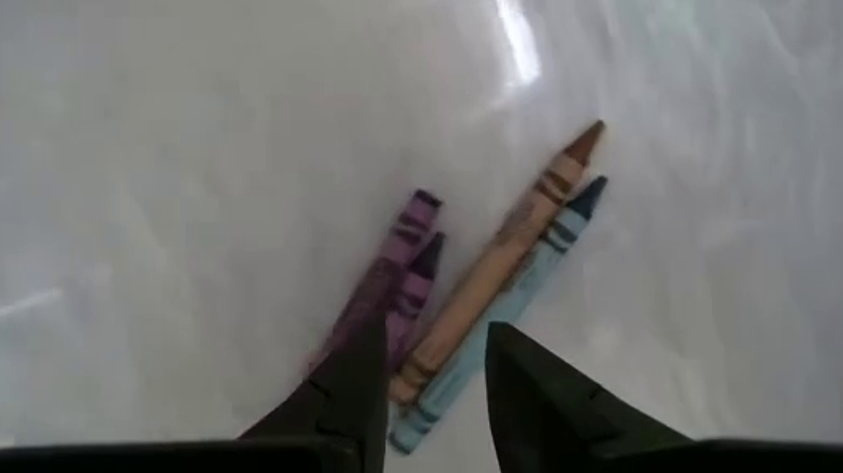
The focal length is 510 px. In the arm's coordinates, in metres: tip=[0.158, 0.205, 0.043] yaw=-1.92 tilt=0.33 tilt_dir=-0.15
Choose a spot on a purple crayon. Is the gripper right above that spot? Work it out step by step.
Purple crayon: pixel (408, 301)
Going straight down, the gripper lands at: (438, 324)
Gap right in the image ~ -0.007 m
Gap up in the image ~ 0.006 m
Image right, in the arm's axes = (cos(yaw), sin(yaw)) = (cos(-1.92), sin(-1.92)) = (-0.342, -0.940)
Image up, in the arm's axes = (-sin(yaw), cos(yaw)) = (0.940, -0.342)
Move = gap right * image right + gap up * image up = -0.007 * (-0.342, -0.940) + 0.006 * (0.940, -0.342) = (0.008, 0.005) m
New position = tip + move = (0.158, 0.205) + (0.008, 0.005) = (0.166, 0.210) m
Distance to move = sqrt(0.008**2 + 0.005**2) = 0.009 m
Lined up (within 0.02 m)? 0.009 < 0.02, so yes
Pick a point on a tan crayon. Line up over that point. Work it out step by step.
Tan crayon: pixel (543, 200)
Going straight down, the gripper lands at: (438, 324)
Gap right in the image ~ 0.027 m
Gap up in the image ~ 0.032 m
Image right, in the arm's axes = (cos(yaw), sin(yaw)) = (cos(-1.92), sin(-1.92)) = (-0.342, -0.940)
Image up, in the arm's axes = (-sin(yaw), cos(yaw)) = (0.940, -0.342)
Move = gap right * image right + gap up * image up = 0.027 * (-0.342, -0.940) + 0.032 * (0.940, -0.342) = (0.021, -0.036) m
New position = tip + move = (0.158, 0.205) + (0.021, -0.036) = (0.179, 0.169) m
Distance to move = sqrt(0.021**2 + (-0.036)**2) = 0.042 m
Lined up already (within 0.02 m)? 0.042 >= 0.02, so no
